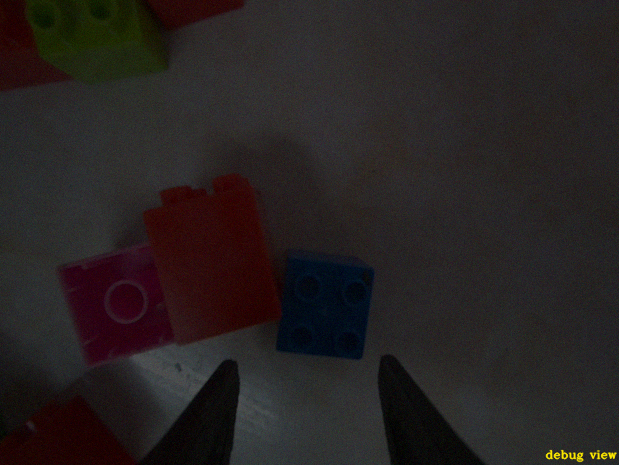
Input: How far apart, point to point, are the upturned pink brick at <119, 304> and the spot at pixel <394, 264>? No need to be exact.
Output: It's about 10 centimeters.
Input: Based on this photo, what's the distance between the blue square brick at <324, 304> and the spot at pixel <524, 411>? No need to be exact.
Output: That's roughly 12 centimeters.
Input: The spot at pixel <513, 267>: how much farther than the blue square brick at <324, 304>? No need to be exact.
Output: The spot at pixel <513, 267> sits 3 centimeters further back.
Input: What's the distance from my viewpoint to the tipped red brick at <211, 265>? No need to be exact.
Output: Maybe 8 centimeters.
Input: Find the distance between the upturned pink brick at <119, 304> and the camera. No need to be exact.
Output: 9 centimeters.
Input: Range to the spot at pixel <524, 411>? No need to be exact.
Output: Looks like 13 centimeters.
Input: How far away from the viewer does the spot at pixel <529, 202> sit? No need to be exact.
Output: Roughly 12 centimeters from the viewpoint.
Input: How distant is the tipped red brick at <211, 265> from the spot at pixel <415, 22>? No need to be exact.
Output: My estimate is 12 centimeters.
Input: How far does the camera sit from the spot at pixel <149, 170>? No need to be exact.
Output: About 10 centimeters.
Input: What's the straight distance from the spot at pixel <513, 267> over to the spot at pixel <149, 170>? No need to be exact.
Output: They're about 16 centimeters apart.
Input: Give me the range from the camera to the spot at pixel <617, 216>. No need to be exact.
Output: About 13 centimeters.
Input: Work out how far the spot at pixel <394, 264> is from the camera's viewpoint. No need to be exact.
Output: The spot at pixel <394, 264> sits about 12 centimeters away.
